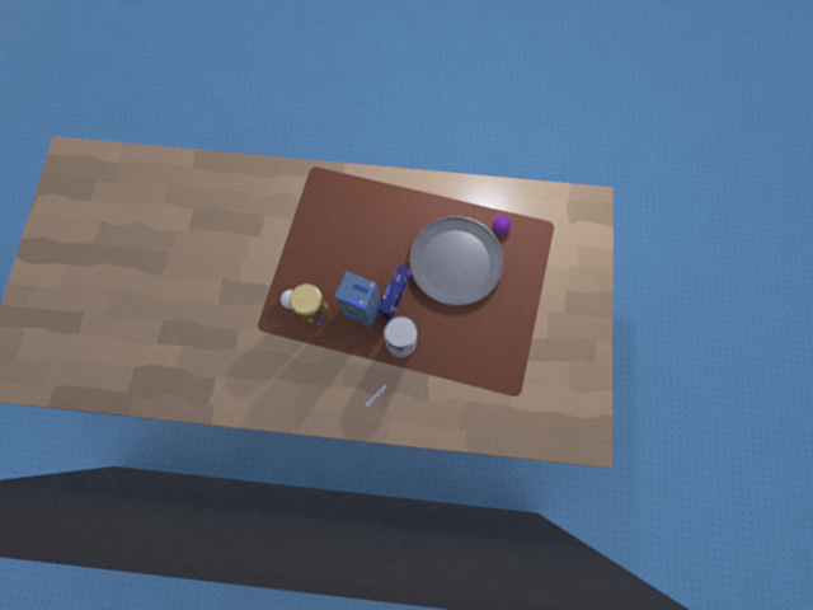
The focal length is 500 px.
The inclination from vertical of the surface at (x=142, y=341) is 90°.
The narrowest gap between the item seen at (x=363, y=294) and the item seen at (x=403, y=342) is 0.043 m.
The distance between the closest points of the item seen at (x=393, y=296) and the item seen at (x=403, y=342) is 0.021 m.
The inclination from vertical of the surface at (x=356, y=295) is 89°.
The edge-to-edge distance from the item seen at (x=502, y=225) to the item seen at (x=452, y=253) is 0.010 m.
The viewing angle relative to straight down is 14°.
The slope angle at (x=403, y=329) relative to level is 0°.
